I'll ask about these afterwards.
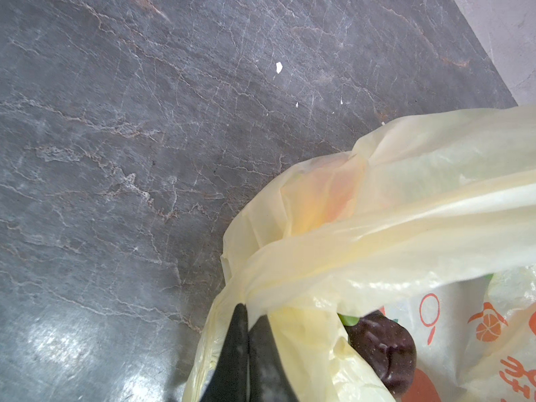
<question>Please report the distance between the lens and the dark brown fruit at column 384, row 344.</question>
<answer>154 millimetres</answer>
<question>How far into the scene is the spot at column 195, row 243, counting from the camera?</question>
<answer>151 millimetres</answer>
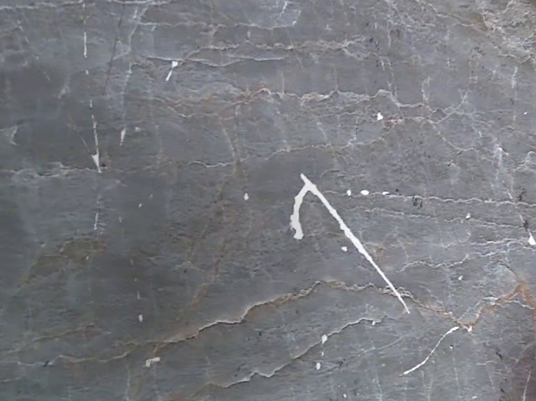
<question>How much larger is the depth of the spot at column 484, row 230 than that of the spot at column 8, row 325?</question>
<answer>48 millimetres</answer>
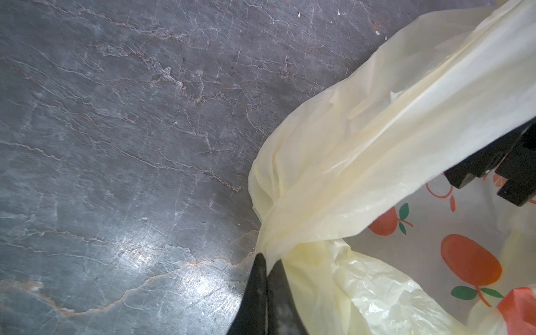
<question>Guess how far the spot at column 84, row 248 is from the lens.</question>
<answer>133 millimetres</answer>
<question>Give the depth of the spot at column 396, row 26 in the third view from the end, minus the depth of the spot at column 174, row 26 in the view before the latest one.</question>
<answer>79 millimetres</answer>
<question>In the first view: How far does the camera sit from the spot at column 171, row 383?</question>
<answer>138 millimetres</answer>
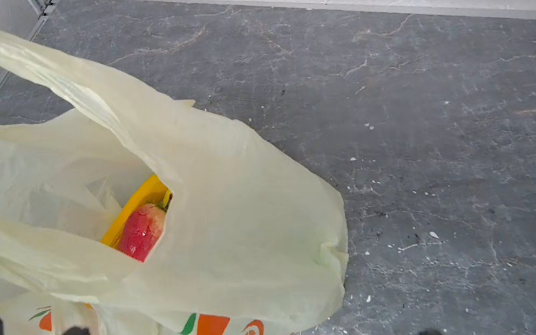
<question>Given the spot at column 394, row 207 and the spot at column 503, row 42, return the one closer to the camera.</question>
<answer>the spot at column 394, row 207</answer>
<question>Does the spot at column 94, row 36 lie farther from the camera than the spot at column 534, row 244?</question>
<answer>yep</answer>
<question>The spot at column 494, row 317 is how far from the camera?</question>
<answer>387 millimetres</answer>
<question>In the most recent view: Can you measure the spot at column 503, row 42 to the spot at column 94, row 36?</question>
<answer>675 millimetres</answer>
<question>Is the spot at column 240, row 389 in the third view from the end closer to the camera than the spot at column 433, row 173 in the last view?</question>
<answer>yep</answer>
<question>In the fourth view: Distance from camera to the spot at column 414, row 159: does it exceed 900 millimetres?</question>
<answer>nope</answer>
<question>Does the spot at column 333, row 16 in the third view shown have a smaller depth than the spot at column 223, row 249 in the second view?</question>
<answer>nope</answer>
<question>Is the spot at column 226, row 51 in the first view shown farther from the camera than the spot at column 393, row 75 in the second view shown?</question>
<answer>nope</answer>
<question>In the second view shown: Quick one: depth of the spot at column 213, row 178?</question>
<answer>186 millimetres</answer>
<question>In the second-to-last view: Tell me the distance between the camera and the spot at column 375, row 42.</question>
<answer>233 millimetres</answer>
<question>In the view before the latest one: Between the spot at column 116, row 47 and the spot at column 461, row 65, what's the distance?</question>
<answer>210 millimetres</answer>
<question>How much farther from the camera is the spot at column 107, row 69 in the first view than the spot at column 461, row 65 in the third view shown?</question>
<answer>71 millimetres</answer>
